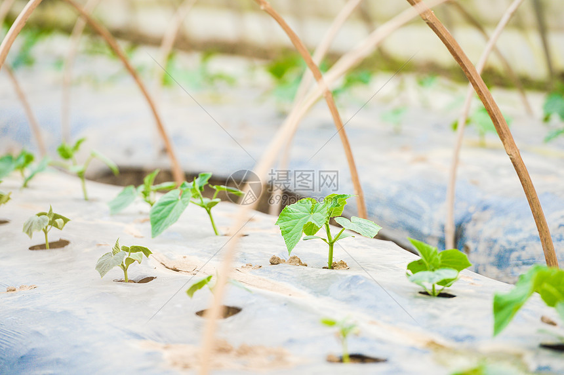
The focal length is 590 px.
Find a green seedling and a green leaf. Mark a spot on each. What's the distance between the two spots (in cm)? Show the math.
Green seedling: pixel (318, 219), depth ≈ 77.8 cm
Green leaf: pixel (300, 219), depth ≈ 79.2 cm
Offset across the image ≈ 2.3 cm
Depth offset = 79.2 - 77.8 = 1.4 cm
Distance = √(offset across the image² + depth offset²) = √(2.3² + 1.4²) = 2.7 cm
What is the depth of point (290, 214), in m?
0.797
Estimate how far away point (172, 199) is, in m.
0.922
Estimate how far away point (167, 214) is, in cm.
90.3
